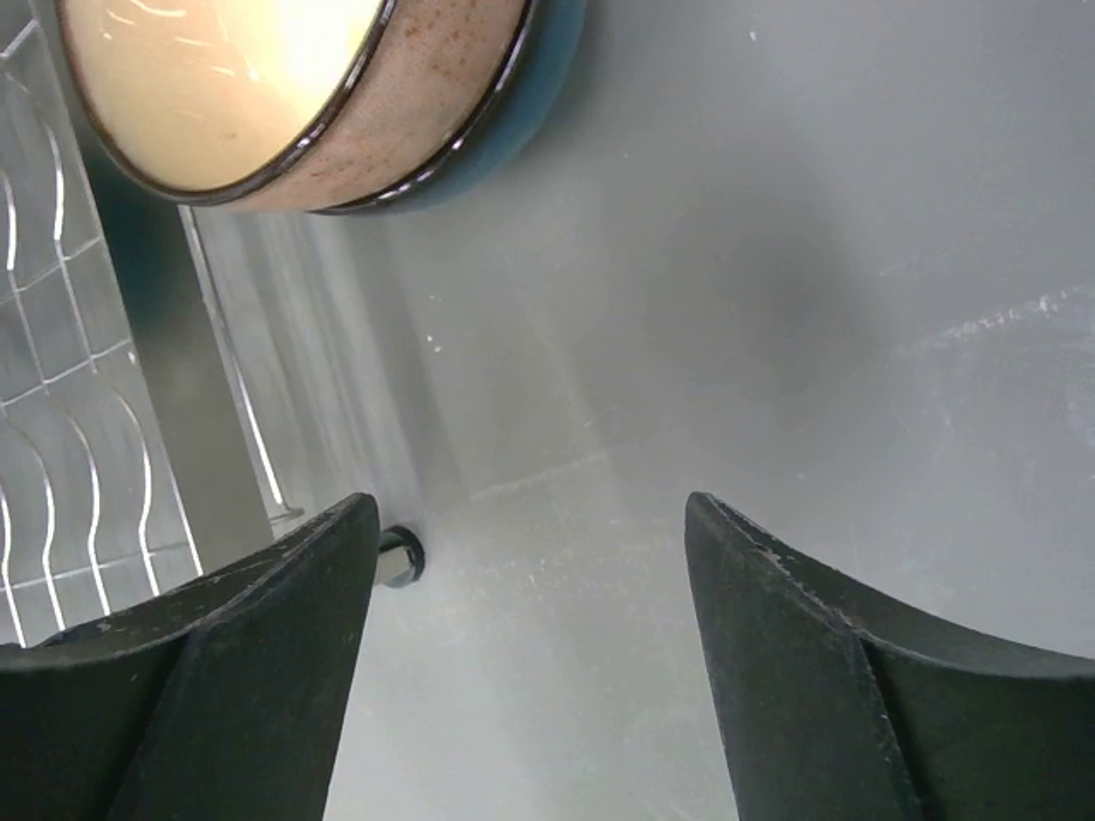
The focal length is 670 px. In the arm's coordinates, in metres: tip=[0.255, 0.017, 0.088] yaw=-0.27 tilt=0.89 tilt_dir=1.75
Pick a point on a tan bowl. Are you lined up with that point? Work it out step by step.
Tan bowl: at (248, 103)
Going straight down, the gripper lands at: (642, 459)
Gap right in the image ≈ -0.084 m
Gap up in the image ≈ 0.099 m
Image right, in the arm's axes = (cos(yaw), sin(yaw)) = (cos(-0.27), sin(-0.27)) = (0.964, -0.267)
Image up, in the arm's axes = (-sin(yaw), cos(yaw)) = (0.267, 0.964)
Move = gap right × image right + gap up × image up = -0.084 × (0.964, -0.267) + 0.099 × (0.267, 0.964) = (-0.055, 0.118) m
Target = tip + move = (0.255, 0.017) + (-0.055, 0.118) = (0.200, 0.135) m
Distance to move = √((-0.055)² + 0.118²) = 0.130 m
Lined up (within 0.02 m)? 0.130 ≥ 0.02, so no
